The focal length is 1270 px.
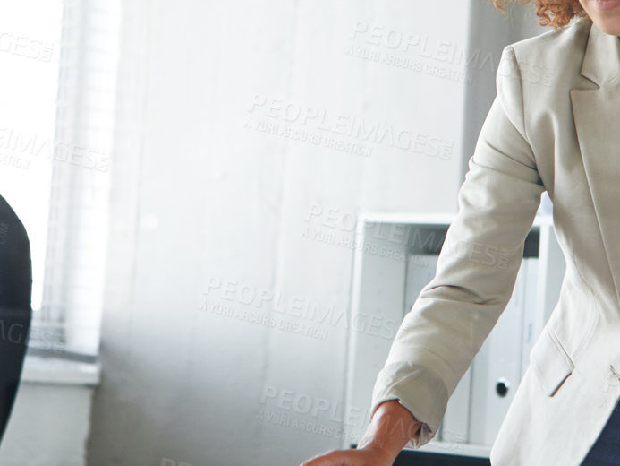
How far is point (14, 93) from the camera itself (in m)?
3.60

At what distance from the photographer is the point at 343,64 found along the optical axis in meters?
3.38

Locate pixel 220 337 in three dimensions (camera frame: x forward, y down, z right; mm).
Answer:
(3531, 285, -245)

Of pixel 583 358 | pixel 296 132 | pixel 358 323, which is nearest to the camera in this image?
pixel 583 358

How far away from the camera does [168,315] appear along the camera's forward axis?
3650mm

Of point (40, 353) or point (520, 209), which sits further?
point (40, 353)

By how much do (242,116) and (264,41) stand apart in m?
0.22

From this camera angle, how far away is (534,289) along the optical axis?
2654 mm

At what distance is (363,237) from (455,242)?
4.78 ft

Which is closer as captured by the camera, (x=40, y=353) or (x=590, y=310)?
(x=590, y=310)

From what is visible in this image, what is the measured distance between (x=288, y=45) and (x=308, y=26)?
8cm

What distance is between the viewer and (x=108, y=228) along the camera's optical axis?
378cm

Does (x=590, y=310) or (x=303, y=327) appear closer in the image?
(x=590, y=310)

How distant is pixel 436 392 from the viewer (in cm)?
132

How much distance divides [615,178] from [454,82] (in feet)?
5.78

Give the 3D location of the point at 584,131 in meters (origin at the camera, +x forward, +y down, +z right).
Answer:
(1.43, -0.12, 0.31)

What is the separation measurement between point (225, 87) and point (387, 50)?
1.76ft

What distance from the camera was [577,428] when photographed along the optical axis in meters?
1.40

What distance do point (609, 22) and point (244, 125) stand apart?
2206 mm

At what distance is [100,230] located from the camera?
3776 millimetres

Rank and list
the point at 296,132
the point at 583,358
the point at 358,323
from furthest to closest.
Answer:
the point at 296,132 → the point at 358,323 → the point at 583,358

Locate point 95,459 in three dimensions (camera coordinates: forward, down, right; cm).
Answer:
(370, 64, -61)

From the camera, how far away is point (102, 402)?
3714 millimetres
